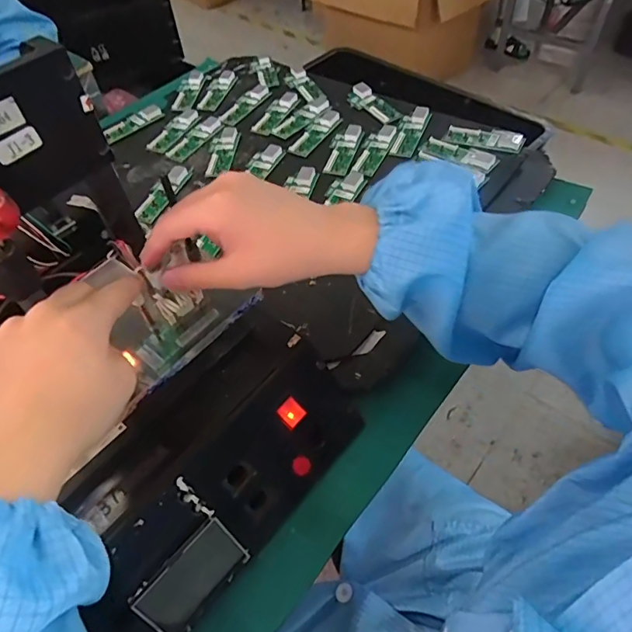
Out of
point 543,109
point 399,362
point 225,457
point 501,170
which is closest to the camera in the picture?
point 225,457

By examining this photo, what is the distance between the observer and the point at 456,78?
2.359 m

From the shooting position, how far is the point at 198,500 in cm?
34.1

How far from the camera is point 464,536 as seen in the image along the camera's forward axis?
53.9cm

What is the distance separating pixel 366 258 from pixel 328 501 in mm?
212

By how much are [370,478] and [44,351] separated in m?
0.278

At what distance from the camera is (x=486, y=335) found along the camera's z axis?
1.232 ft

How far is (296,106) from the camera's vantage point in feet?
2.404

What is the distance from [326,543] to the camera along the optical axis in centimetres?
38.2

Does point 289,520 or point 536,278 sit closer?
point 536,278

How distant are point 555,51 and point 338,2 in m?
0.989

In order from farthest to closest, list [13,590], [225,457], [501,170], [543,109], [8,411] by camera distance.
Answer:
1. [543,109]
2. [501,170]
3. [225,457]
4. [8,411]
5. [13,590]

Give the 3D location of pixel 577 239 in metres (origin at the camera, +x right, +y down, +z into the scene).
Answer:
(0.181, -0.053, 0.335)

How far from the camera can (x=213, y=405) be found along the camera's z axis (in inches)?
14.62

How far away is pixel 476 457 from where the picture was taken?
119.4 cm

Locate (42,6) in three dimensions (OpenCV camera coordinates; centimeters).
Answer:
(-106.3, -120.2, 187.7)

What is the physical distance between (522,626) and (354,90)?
70.4cm

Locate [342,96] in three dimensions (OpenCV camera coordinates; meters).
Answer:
(0.041, -0.332, 0.731)

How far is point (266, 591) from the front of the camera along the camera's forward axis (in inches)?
14.29

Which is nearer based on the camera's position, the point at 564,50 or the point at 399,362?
the point at 399,362

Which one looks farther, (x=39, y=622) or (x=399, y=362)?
(x=399, y=362)

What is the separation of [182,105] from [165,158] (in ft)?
0.440

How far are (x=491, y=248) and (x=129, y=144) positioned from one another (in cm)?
57.7
